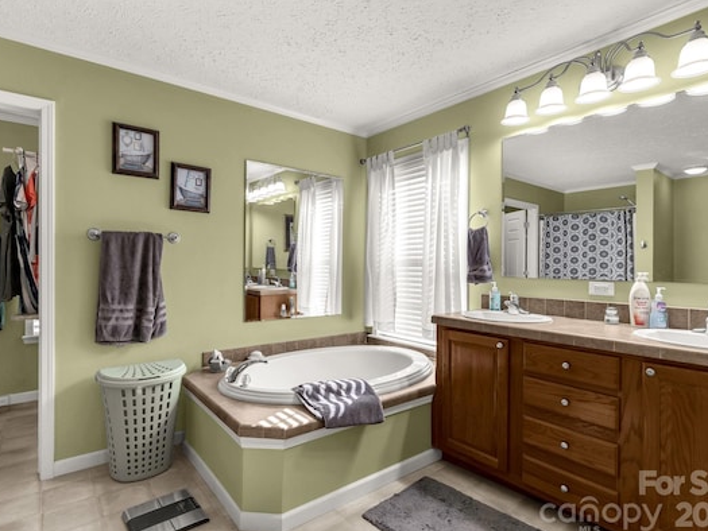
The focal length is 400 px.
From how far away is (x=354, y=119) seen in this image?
3.32 metres

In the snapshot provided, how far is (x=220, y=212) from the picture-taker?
9.20 ft

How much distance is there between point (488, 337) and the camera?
2114mm

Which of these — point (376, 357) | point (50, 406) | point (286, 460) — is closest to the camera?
point (286, 460)

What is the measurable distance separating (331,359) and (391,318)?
62cm

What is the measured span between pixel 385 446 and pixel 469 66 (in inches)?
91.1

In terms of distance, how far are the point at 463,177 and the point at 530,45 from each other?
0.88 metres

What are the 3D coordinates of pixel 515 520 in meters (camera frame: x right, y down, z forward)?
(0.77, 1.21, 1.90)

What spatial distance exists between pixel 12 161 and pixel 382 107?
3082 millimetres

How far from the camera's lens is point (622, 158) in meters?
2.12

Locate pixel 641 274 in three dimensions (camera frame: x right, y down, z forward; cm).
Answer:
(146, 4, 204)

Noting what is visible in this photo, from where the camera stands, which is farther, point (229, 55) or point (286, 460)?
point (229, 55)

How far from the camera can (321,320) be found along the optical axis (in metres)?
3.39

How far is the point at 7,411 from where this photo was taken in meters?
3.16

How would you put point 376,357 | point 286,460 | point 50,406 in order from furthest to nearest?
point 376,357 → point 50,406 → point 286,460

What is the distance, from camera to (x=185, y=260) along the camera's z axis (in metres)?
2.65

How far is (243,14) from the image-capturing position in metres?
1.93

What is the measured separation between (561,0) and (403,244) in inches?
73.1

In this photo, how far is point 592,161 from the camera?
222cm

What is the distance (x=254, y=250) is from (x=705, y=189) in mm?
2643

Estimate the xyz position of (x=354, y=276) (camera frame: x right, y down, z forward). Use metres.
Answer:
(0.00, 0.10, 3.58)

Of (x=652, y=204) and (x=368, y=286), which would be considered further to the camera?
(x=368, y=286)
